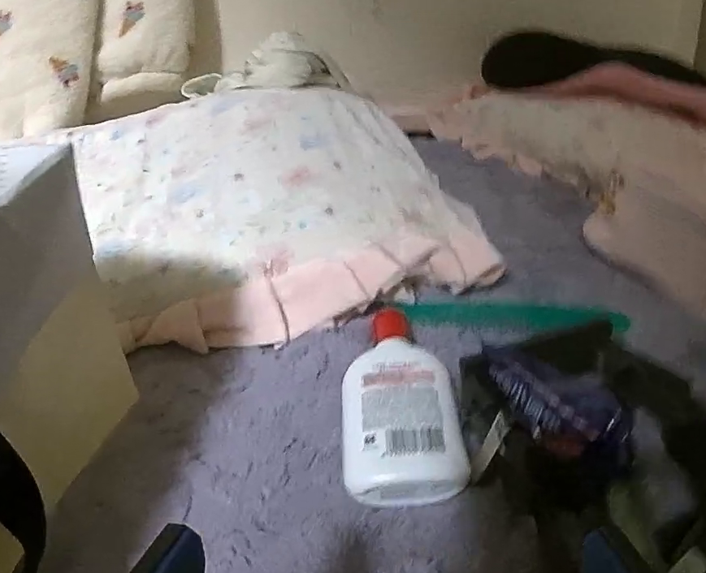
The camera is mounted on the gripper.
Question: Please tell me whether the point at column 136, row 37 or the point at column 561, row 559 is farther from the camera.
A) the point at column 561, row 559 B) the point at column 136, row 37
Answer: B)

Question: How much distance lies between the point at column 475, row 569 and the point at column 132, row 532, point to point?
A) 24.9 centimetres B) 16.0 centimetres C) 39.0 centimetres
Answer: B)

Question: Distance of the point at column 599, row 125 from the lens?
A) 55.3 centimetres B) 93.6 centimetres C) 158.6 centimetres D) 32.6 centimetres
Answer: A)

Question: Find which of the point at column 475, row 569 and the point at column 163, row 374 lies farther from the camera.
A) the point at column 163, row 374 B) the point at column 475, row 569
Answer: A)

Question: Which one is deeper in the image, the point at column 132, row 532 or the point at column 408, row 305?
A) the point at column 408, row 305 B) the point at column 132, row 532
Answer: A)

